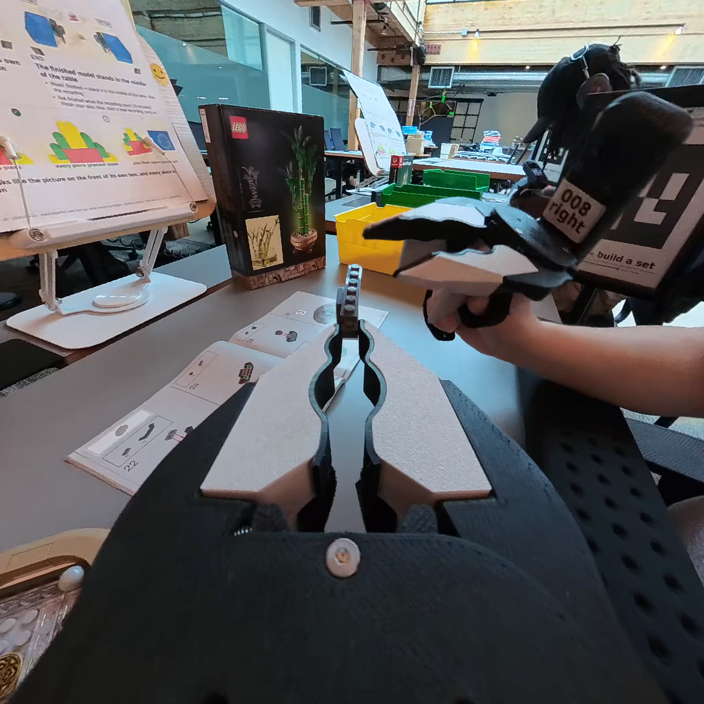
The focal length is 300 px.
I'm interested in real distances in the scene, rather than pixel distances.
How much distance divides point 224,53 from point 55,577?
652.9cm

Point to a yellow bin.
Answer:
(362, 244)

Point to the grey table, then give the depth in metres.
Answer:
[95, 400], 0.305 metres

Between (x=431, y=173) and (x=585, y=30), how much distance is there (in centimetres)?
653.6

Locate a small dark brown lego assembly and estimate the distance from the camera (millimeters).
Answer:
(350,295), 148 millimeters

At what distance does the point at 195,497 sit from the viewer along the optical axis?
6.4cm

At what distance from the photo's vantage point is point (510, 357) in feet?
0.975

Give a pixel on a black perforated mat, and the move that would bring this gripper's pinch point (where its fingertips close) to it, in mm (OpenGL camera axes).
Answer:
[609,495], offset (202, -127, -78)

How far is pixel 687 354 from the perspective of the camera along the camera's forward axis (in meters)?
0.278

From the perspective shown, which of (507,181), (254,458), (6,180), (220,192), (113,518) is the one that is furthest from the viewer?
(507,181)

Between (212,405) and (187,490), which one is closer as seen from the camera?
(187,490)

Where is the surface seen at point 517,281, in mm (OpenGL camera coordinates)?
(98, 42, -174)

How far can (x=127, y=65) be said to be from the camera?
0.375 meters

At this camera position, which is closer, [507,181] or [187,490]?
[187,490]

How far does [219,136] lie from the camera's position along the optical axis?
41.2 cm

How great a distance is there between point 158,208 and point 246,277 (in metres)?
0.158

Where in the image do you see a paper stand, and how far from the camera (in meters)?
(84, 114), 0.337 meters

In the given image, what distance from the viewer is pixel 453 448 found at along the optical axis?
2.89 inches

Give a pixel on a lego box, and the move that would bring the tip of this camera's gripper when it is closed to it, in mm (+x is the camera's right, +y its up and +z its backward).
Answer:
(274, 190), offset (-129, 254, -339)

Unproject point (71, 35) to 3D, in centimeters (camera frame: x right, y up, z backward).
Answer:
(-31.1, 35.0, -32.7)

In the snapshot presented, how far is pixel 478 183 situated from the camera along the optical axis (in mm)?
1545

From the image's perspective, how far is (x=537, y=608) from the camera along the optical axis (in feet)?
0.146

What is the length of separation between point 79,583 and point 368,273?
0.597 metres
